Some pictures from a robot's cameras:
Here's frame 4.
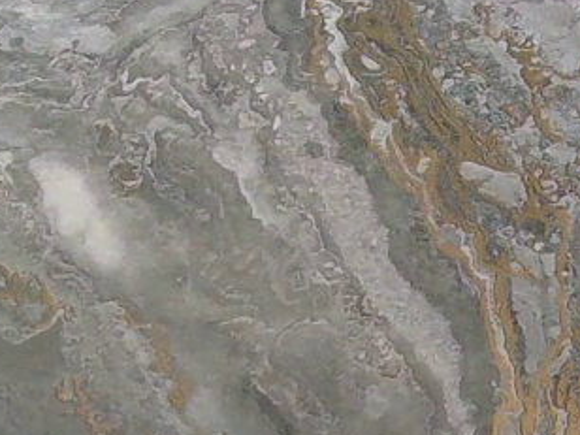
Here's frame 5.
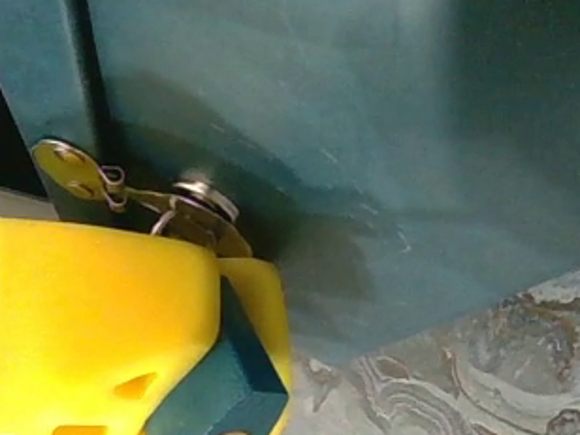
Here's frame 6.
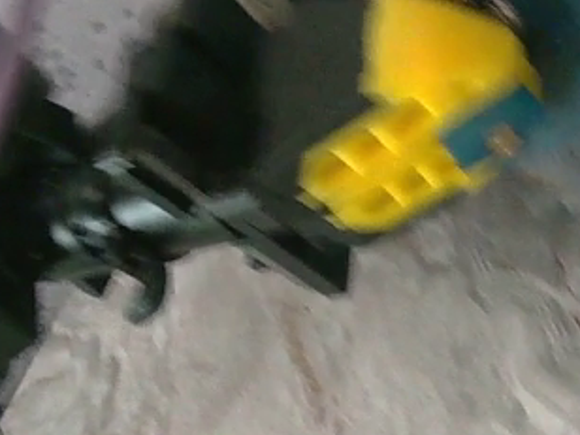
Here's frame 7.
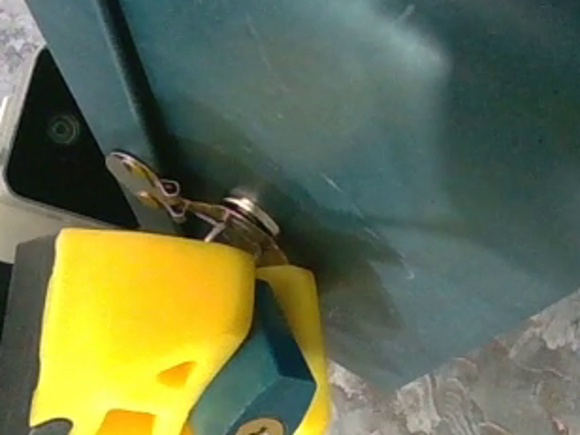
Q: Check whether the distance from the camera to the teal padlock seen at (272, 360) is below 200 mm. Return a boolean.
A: true
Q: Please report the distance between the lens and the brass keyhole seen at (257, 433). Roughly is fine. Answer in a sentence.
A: The camera is separated from the brass keyhole seen at (257, 433) by 110 mm.
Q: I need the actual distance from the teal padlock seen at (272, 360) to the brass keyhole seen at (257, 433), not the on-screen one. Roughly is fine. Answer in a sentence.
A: A string stretched from the teal padlock seen at (272, 360) to the brass keyhole seen at (257, 433) would measure 14 mm.
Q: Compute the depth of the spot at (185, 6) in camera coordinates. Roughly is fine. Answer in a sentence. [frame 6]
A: Looking through the camera, the spot at (185, 6) is about 215 mm away.
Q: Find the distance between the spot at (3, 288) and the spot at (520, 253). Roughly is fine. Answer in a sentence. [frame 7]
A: As the crow flies, the spot at (3, 288) to the spot at (520, 253) is 126 mm.
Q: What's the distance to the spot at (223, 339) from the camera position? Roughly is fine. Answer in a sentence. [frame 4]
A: The distance from the camera to the spot at (223, 339) is 163 mm.
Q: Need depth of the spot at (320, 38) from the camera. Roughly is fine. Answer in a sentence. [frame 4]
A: The camera is separated from the spot at (320, 38) by 184 mm.
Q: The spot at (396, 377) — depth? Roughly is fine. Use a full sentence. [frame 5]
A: The distance between the camera and the spot at (396, 377) comes out to 229 mm.
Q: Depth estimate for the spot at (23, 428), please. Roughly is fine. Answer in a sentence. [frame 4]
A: The picture puts the spot at (23, 428) at a depth of 157 mm.
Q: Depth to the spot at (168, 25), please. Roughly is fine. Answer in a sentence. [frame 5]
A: The camera is separated from the spot at (168, 25) by 74 mm.
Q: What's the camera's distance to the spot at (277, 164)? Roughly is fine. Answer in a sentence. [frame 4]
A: The camera is separated from the spot at (277, 164) by 175 mm.
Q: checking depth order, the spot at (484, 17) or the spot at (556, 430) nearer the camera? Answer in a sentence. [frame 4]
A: Of the spot at (556, 430) and the spot at (484, 17), the one nearer the lens is the spot at (556, 430).
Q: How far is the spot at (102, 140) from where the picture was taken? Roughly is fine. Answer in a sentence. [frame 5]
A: The picture puts the spot at (102, 140) at a depth of 103 mm.
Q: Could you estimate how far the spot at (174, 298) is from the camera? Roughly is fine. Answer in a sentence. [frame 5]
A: Along the camera's viewing axis, the spot at (174, 298) is 100 mm out.
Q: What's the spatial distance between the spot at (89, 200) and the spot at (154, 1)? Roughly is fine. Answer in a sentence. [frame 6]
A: distance from the spot at (89, 200) to the spot at (154, 1) is roughly 522 mm
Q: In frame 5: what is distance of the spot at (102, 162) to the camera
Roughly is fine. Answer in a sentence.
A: The distance between the lens and the spot at (102, 162) is 108 mm.
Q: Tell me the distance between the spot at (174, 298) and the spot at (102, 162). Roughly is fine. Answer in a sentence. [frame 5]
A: A string stretched from the spot at (174, 298) to the spot at (102, 162) would measure 24 mm.
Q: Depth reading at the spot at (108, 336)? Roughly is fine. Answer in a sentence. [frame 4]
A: In camera coordinates, the spot at (108, 336) has a depth of 163 mm.
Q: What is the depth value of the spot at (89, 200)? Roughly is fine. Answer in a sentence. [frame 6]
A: Along the camera's viewing axis, the spot at (89, 200) is 249 mm out.
